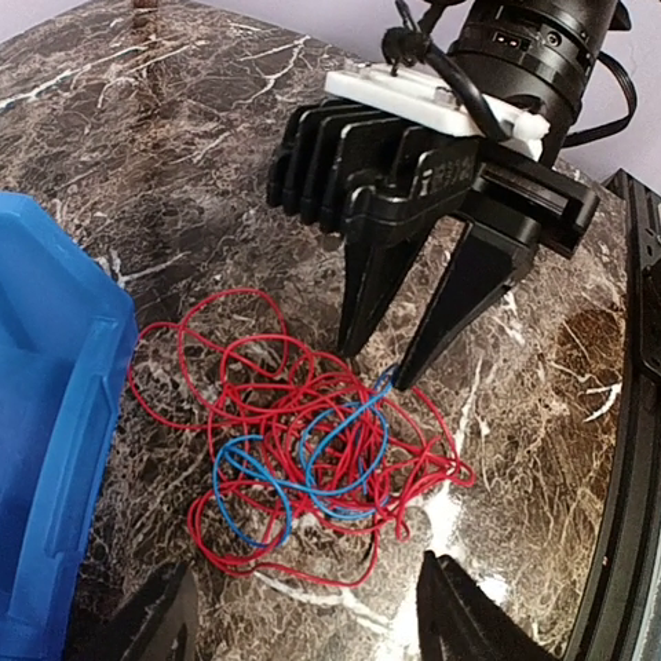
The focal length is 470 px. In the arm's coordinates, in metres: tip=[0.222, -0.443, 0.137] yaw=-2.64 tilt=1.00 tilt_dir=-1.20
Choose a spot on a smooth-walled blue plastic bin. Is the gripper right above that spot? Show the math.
Smooth-walled blue plastic bin: at (3, 336)
Spot straight below the gripper: (256, 593)
Offset right in the image ≈ -0.142 m
Offset up in the image ≈ 0.113 m
Image right, in the arm's axes = (cos(yaw), sin(yaw)) = (cos(-2.64), sin(-2.64)) = (-0.877, -0.481)
Image up, in the arm's axes = (-sin(yaw), cos(yaw)) = (0.481, -0.877)
Move = offset right * image right + offset up * image up = -0.142 * (-0.877, -0.481) + 0.113 * (0.481, -0.877) = (0.179, -0.031) m
Target = tip + move = (0.222, -0.443) + (0.179, -0.031) = (0.401, -0.474) m
Distance to move = sqrt(0.179^2 + (-0.031)^2) = 0.182 m
Lined up (within 0.02 m)? 0.182 >= 0.02, so no
